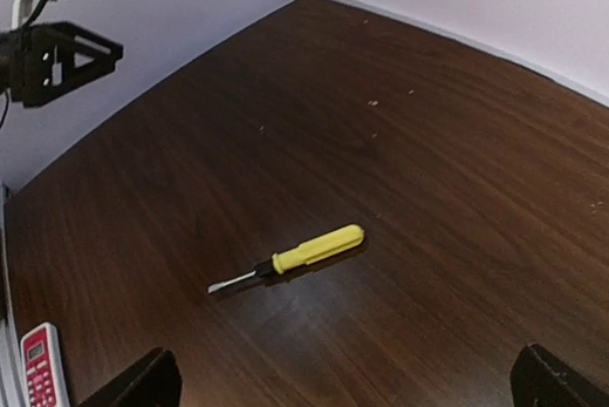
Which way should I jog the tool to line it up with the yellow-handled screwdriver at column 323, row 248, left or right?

left

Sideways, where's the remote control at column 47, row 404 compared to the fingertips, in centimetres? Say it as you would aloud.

left twenty-eight centimetres

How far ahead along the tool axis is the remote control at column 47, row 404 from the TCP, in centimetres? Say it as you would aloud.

eight centimetres

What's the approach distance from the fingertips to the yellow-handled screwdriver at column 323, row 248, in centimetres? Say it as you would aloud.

twenty-two centimetres

